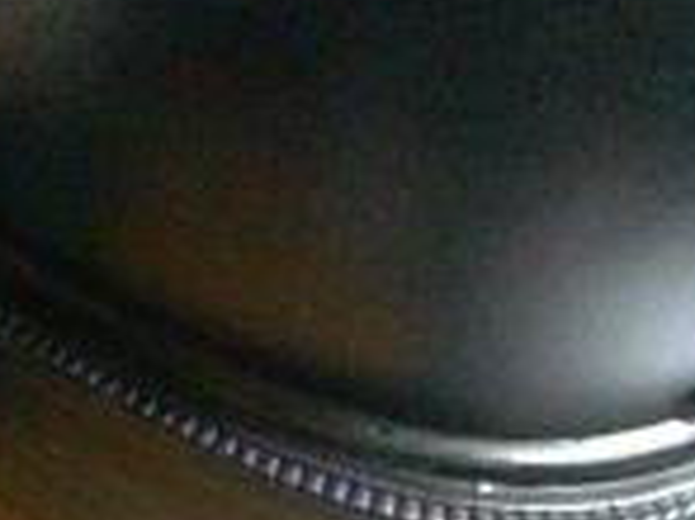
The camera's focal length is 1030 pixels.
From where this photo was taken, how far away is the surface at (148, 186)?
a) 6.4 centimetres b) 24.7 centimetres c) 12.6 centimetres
a) 6.4 centimetres
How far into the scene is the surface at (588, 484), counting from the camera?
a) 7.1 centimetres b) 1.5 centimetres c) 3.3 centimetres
a) 7.1 centimetres
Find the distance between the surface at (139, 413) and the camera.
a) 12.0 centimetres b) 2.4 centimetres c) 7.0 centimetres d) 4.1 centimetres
c) 7.0 centimetres
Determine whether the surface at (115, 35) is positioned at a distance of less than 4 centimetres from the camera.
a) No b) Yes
a) No
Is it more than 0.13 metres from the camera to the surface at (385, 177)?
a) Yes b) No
b) No
